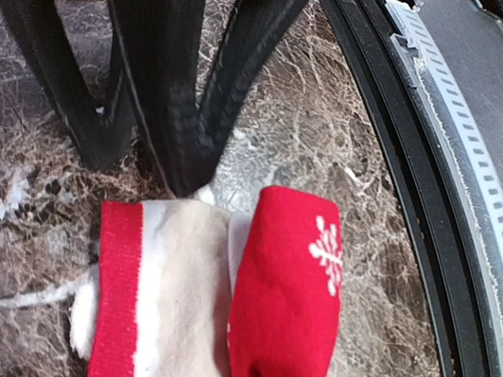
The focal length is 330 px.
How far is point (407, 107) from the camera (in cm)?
19.6
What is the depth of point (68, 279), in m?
0.086
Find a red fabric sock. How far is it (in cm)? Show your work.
Position in the image: (286, 298)
Edges: (232, 303), (337, 324)
Apparent span = √((337 - 232)² + (324 - 303)²) = 107 px
Physical span ≈ 3.0 cm
Distance from the camera = focal length · physical span / apparent span = 330 · 3.0 / 107 = 9.3 cm
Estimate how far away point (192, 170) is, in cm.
8.0
